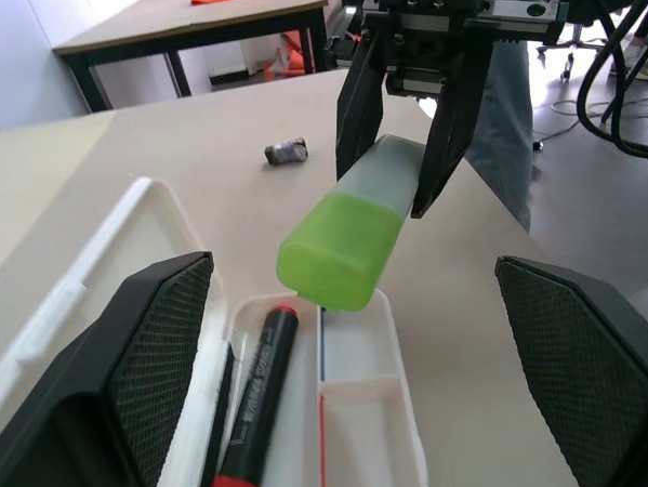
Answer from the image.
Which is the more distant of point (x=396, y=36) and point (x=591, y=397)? point (x=396, y=36)
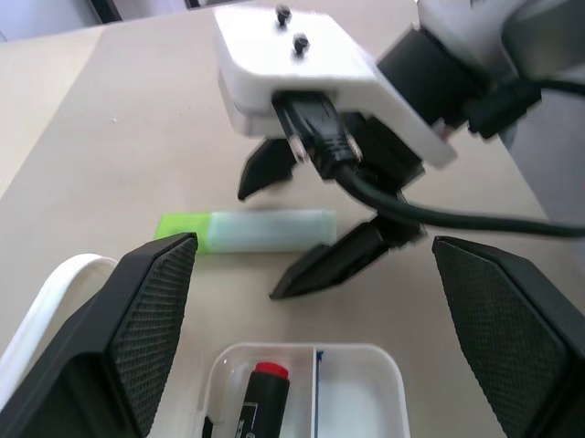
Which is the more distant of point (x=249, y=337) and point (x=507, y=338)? point (x=249, y=337)
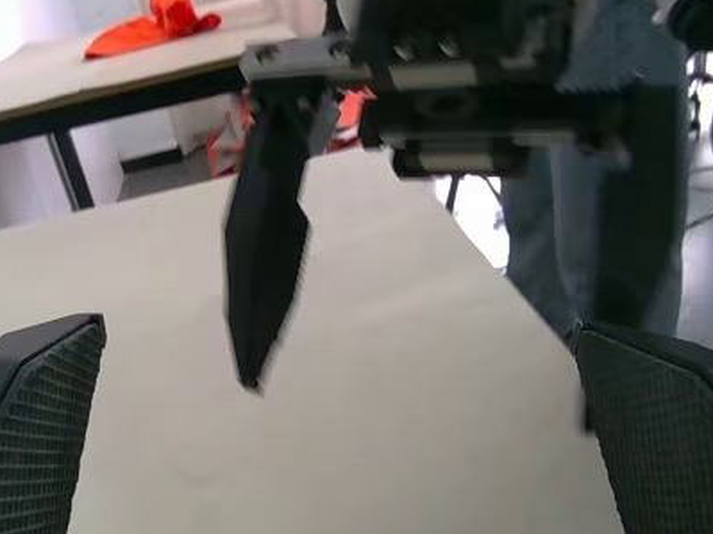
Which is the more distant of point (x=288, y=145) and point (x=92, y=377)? point (x=288, y=145)
